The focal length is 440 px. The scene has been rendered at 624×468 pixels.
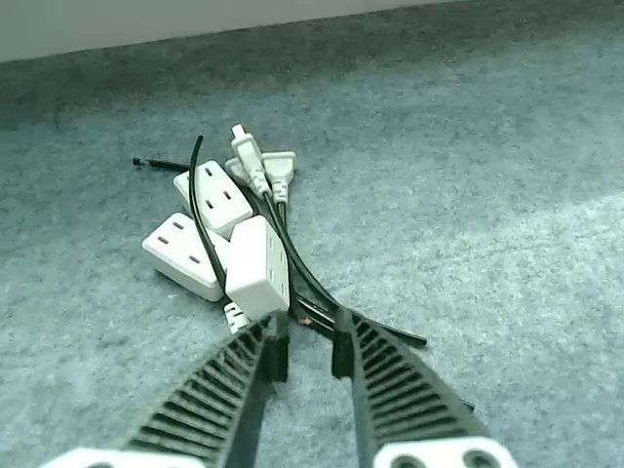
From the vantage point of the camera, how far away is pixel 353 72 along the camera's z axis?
0.380m

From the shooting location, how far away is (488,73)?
0.382 m

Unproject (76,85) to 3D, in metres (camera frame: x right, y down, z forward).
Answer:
(-0.202, -0.123, 0.362)

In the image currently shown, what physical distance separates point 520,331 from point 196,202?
0.624 ft

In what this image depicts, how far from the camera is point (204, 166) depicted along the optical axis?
276 mm

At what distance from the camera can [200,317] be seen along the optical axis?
0.231m

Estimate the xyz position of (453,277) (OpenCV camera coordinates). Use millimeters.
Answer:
(74, 24, 249)

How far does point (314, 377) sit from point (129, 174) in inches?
7.44

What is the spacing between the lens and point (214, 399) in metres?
0.090

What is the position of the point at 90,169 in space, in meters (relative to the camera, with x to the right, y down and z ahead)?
(-0.159, -0.045, 0.301)

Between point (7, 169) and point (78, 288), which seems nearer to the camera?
point (78, 288)

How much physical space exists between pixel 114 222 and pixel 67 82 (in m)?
0.171

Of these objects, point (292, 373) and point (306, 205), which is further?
point (306, 205)

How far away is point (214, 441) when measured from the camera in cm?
7.9

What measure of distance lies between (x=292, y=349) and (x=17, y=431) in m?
0.128

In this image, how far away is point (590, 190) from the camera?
293mm

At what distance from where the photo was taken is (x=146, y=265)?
9.90 inches

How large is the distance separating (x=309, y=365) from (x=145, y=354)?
3.20 inches

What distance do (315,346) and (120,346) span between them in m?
0.097

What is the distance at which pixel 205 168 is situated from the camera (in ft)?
0.902

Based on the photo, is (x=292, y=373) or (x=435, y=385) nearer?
(x=435, y=385)

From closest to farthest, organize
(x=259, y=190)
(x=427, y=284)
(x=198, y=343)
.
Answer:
(x=198, y=343)
(x=427, y=284)
(x=259, y=190)

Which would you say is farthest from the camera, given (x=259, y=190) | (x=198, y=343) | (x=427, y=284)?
(x=259, y=190)
